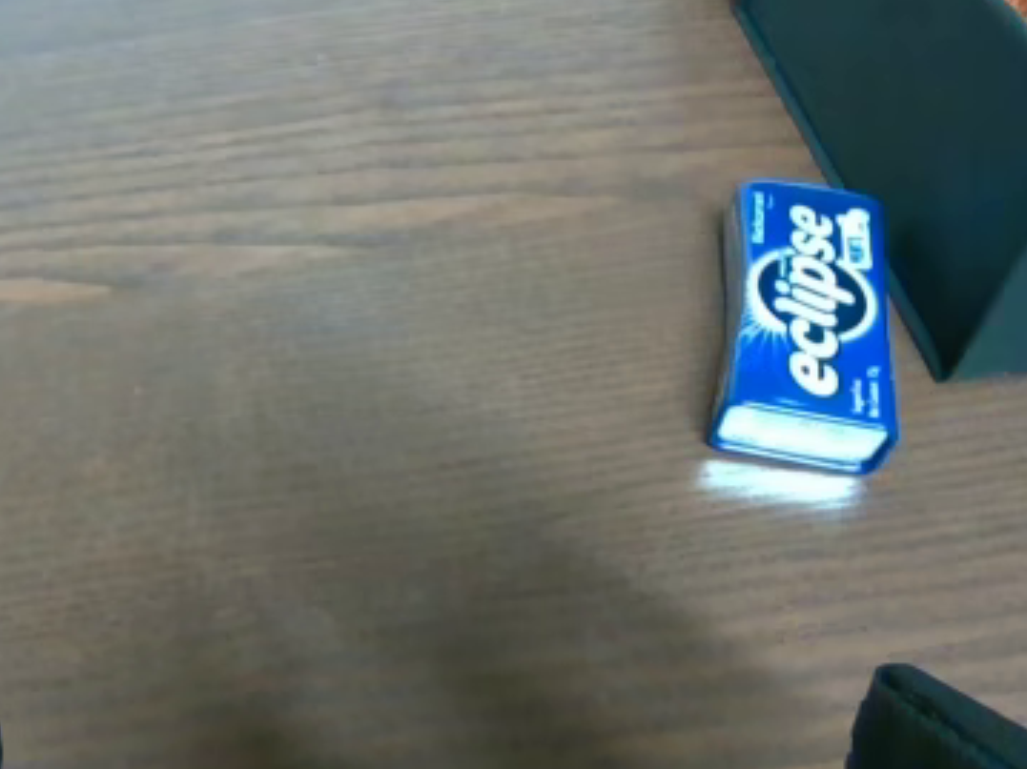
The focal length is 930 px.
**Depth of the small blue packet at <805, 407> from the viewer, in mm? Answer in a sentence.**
The small blue packet at <805, 407> is at a depth of 210 millimeters.

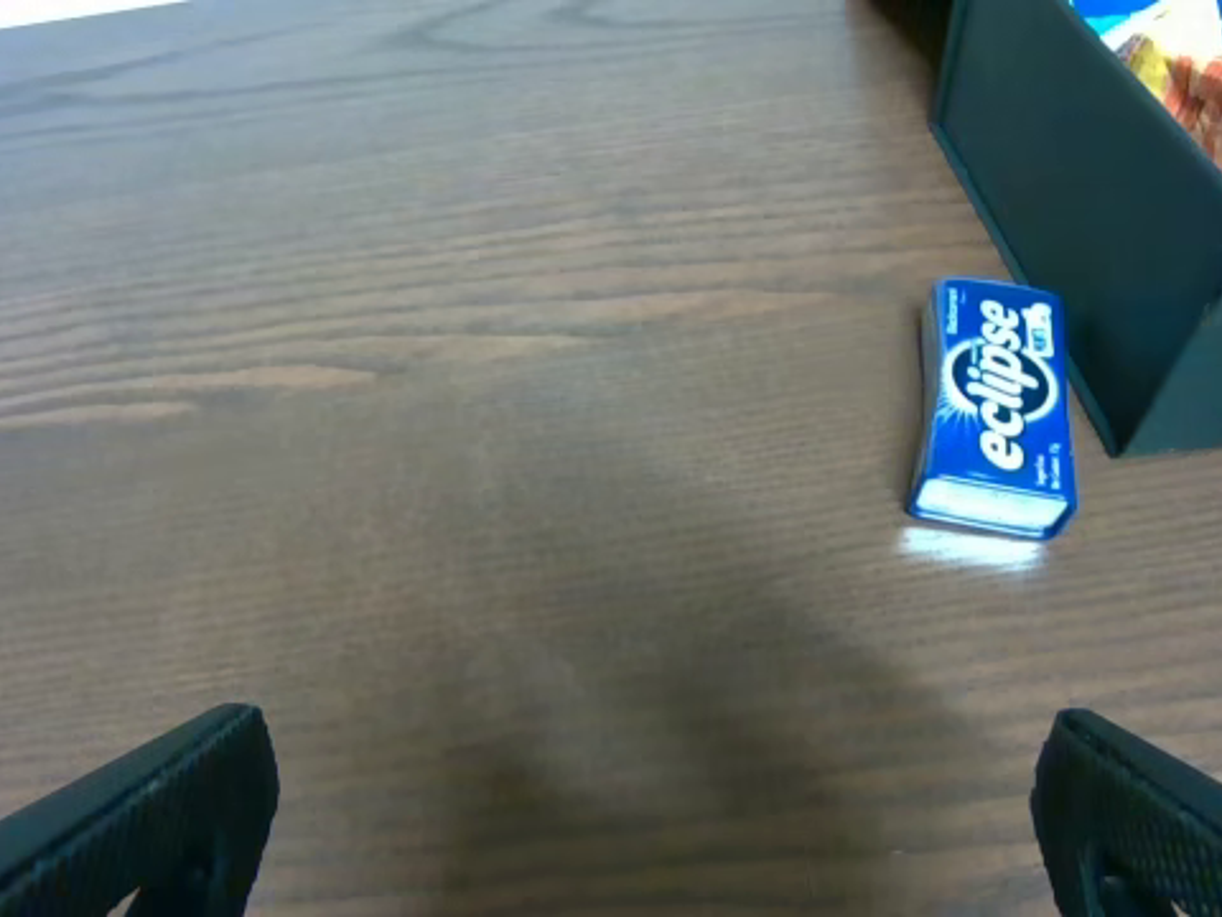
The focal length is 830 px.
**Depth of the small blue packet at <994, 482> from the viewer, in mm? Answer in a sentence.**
The small blue packet at <994, 482> is at a depth of 210 millimeters.

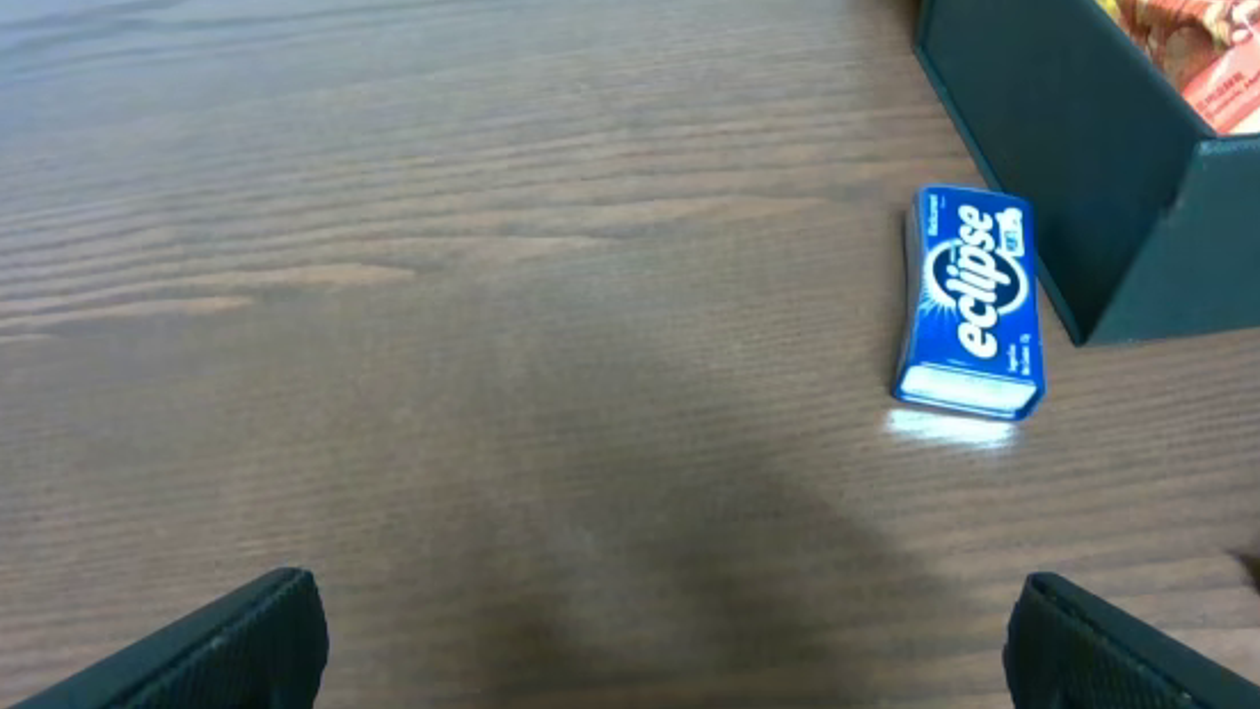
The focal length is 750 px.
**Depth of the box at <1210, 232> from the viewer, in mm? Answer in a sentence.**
The box at <1210, 232> is at a depth of 197 millimeters.

